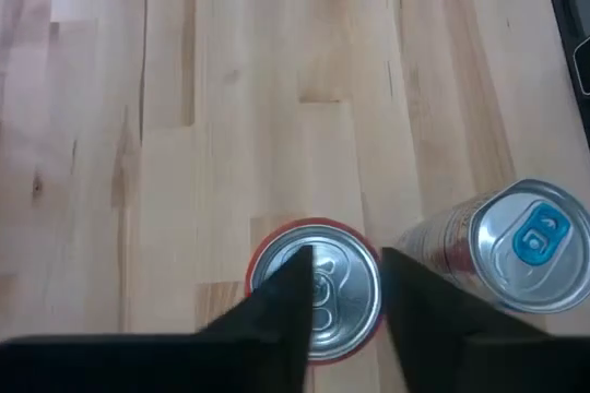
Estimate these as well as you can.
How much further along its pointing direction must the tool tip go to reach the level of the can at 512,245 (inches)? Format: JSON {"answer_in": 1.0}
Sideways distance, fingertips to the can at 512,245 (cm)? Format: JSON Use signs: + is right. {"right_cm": 6.6}
